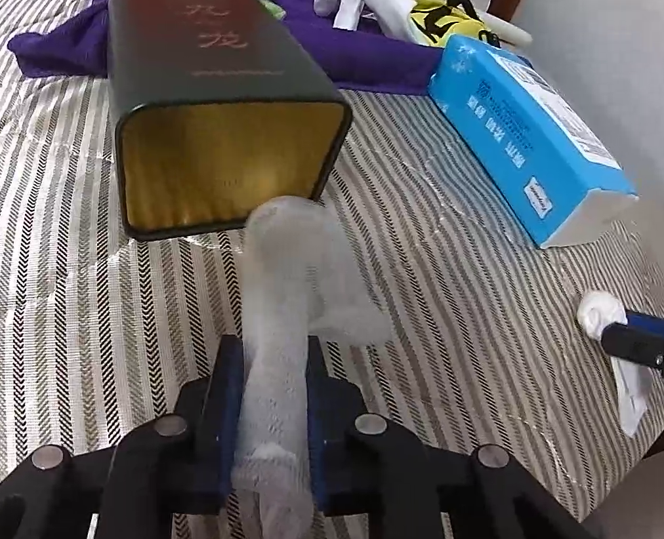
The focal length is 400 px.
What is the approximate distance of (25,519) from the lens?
4.3 cm

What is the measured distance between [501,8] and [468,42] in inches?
24.40

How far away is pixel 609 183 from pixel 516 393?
0.443 feet

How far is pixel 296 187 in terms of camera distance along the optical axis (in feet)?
0.51

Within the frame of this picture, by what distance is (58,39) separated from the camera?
0.15 metres

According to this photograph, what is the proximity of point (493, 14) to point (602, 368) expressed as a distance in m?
0.78

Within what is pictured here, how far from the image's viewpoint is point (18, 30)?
7.68 inches

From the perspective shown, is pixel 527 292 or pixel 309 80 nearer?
pixel 309 80

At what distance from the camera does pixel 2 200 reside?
12.7 centimetres

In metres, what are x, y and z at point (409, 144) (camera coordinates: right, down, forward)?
(0.050, -0.077, 0.242)

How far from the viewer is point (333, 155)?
15.0 centimetres

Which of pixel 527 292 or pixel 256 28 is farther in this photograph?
pixel 527 292

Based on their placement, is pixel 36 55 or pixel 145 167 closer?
pixel 145 167

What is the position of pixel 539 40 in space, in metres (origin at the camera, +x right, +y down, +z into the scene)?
(0.435, -0.437, 0.633)

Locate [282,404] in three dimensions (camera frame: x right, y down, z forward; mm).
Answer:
(-12, 35, 100)

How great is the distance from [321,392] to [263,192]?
8.4 centimetres

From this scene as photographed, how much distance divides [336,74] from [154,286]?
0.19 meters

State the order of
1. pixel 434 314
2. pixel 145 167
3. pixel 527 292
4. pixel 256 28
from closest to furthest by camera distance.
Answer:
pixel 145 167
pixel 256 28
pixel 434 314
pixel 527 292

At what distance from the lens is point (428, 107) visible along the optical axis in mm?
285

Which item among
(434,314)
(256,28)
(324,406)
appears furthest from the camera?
(434,314)

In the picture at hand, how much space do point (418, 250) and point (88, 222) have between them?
0.15 m

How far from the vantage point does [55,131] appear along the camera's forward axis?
0.516ft

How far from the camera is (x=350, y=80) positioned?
256 mm
